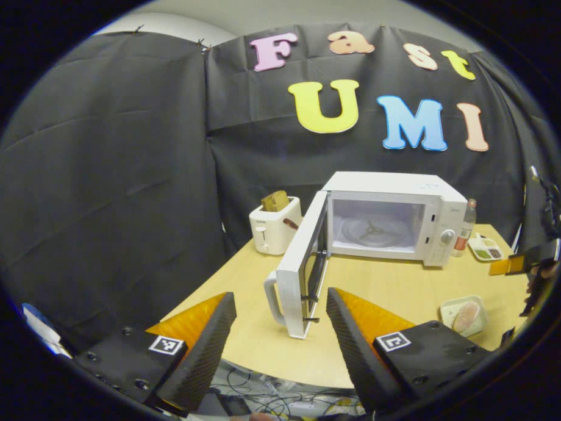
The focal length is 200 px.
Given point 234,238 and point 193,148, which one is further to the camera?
point 234,238

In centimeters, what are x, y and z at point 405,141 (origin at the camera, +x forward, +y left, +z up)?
(75.9, -62.4, 38.6)

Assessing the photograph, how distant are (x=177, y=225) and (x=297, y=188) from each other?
65.6cm

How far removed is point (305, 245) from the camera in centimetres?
31.4

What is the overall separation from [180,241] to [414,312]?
3.294 ft

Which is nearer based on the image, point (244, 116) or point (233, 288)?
point (233, 288)

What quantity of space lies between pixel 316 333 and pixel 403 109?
109.1cm

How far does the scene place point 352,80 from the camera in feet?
2.348

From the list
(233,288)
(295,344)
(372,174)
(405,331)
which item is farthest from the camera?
(372,174)

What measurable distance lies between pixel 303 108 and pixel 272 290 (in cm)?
92.3

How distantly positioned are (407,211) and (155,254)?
1.090 m

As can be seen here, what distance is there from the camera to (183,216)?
34.90 inches

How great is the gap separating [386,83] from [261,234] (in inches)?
40.57

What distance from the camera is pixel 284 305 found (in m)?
0.290

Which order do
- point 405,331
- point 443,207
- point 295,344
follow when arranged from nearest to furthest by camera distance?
point 405,331
point 295,344
point 443,207

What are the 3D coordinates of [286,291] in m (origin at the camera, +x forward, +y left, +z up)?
(0.275, -0.010, -0.142)

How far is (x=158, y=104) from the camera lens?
2.188 ft

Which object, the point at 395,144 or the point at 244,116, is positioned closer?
the point at 395,144

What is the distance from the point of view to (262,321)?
42.7 centimetres

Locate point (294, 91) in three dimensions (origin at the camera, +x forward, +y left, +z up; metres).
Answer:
(0.820, -0.072, 0.690)

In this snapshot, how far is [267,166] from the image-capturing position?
1.030 metres

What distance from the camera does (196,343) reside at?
0.068 m

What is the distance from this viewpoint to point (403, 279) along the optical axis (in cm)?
47.2
